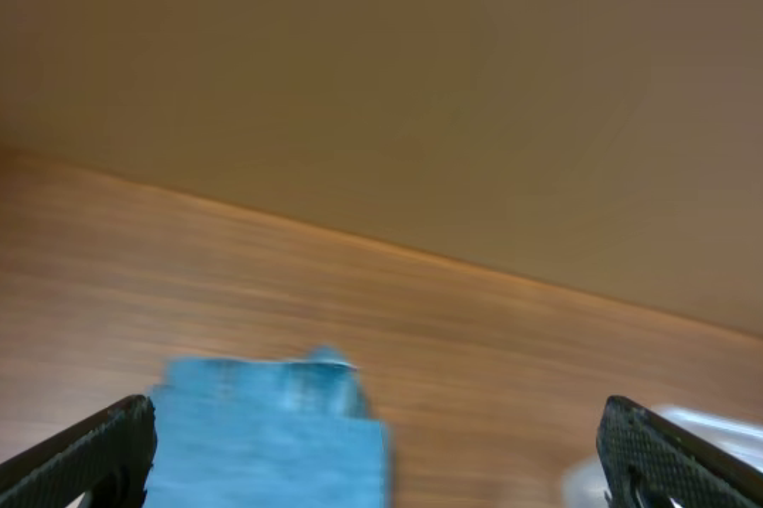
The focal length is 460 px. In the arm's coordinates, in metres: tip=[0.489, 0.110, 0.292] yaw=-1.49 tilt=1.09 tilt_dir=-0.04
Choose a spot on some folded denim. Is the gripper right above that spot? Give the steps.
Folded denim: at (273, 430)
Spot straight below the gripper: below the image
Error right in the image ~ -0.016 m
Error up in the image ~ 0.055 m
Image right, in the arm's axes = (cos(yaw), sin(yaw)) = (cos(-1.49), sin(-1.49)) = (0.081, -0.997)
Image up, in the arm's axes = (-sin(yaw), cos(yaw)) = (0.997, 0.081)
Move = error right * image right + error up * image up = -0.016 * (0.081, -0.997) + 0.055 * (0.997, 0.081) = (0.054, 0.020) m
Target = tip + move = (0.489, 0.110) + (0.054, 0.020) = (0.543, 0.130) m
Distance to move = sqrt(0.054**2 + 0.020**2) = 0.058 m
Lined up (within 0.02 m)? 0.058 >= 0.02, so no
